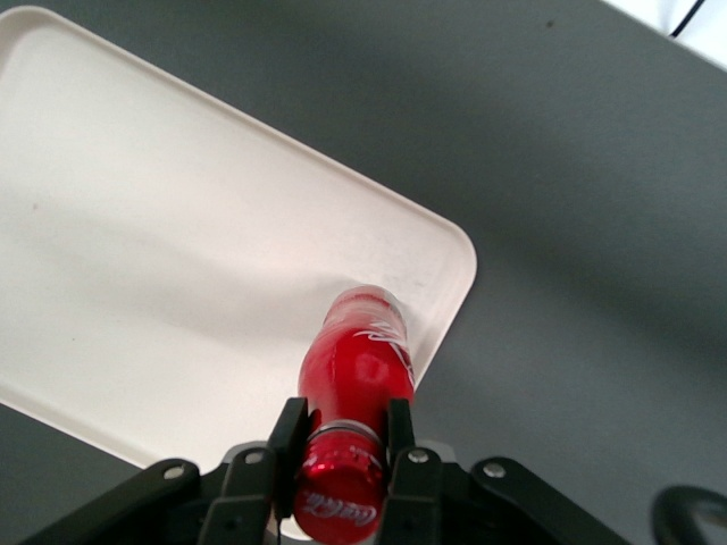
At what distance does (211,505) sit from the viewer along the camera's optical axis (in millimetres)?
85

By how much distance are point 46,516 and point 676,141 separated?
56.6 cm

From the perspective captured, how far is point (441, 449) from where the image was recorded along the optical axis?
1.133ft

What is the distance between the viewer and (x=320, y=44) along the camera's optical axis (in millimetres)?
318

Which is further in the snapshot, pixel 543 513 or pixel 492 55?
pixel 492 55

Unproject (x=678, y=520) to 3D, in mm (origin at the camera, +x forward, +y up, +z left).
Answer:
(359, -205, -256)

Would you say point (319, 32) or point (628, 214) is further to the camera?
point (628, 214)

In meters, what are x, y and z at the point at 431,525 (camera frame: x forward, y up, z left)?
(0.077, -0.045, -0.011)

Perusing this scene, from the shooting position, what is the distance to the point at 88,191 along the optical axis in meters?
0.316

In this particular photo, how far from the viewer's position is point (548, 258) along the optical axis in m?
0.338

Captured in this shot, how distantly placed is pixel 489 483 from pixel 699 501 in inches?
15.14

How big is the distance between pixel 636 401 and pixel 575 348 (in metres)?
0.069

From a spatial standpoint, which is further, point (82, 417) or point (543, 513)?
point (82, 417)

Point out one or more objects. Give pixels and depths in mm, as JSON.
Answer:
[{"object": "coke bottle", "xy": [359, 369], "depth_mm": 161}]

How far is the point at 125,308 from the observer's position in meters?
0.323

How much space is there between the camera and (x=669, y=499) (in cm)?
35.7

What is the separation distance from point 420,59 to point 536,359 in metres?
0.246

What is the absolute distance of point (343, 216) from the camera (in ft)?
1.072
